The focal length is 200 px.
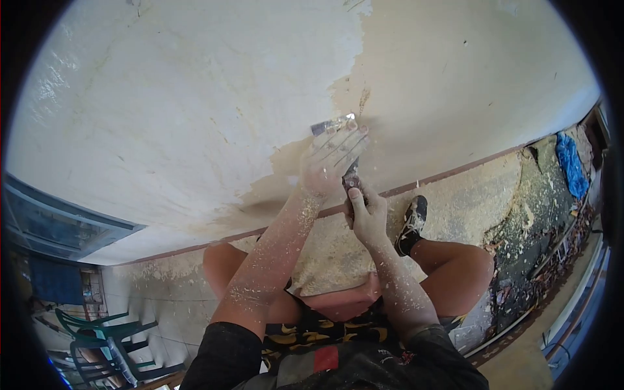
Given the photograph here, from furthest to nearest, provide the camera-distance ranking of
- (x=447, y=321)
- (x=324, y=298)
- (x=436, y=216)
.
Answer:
(x=436, y=216) → (x=324, y=298) → (x=447, y=321)

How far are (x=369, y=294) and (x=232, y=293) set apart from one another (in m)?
0.429

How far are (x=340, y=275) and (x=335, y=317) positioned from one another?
0.251m

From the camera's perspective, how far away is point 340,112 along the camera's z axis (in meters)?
0.250

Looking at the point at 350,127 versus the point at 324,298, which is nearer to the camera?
the point at 350,127

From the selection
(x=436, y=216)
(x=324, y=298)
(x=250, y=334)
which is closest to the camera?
(x=250, y=334)

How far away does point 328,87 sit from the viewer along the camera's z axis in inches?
7.96

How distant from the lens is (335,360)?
215 millimetres

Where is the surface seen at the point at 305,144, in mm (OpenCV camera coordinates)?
(-11, -79, 304)

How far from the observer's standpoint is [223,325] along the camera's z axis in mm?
204

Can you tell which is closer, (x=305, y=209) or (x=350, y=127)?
(x=350, y=127)

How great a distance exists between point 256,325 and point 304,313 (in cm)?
25.3

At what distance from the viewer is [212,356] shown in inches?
6.26

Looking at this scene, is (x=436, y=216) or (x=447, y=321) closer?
(x=447, y=321)

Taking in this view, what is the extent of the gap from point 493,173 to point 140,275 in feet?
7.775

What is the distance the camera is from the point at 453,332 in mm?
577

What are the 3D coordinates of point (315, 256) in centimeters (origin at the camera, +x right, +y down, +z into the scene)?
(1.3, 25.2, 81.2)

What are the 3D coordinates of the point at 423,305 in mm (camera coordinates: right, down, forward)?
(201, 198, 281)

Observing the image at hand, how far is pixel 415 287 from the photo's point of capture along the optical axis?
11.76 inches

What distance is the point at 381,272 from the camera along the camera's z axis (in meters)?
0.322

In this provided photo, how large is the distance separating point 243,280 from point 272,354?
0.861 feet

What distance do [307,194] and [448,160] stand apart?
529mm

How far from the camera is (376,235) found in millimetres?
305
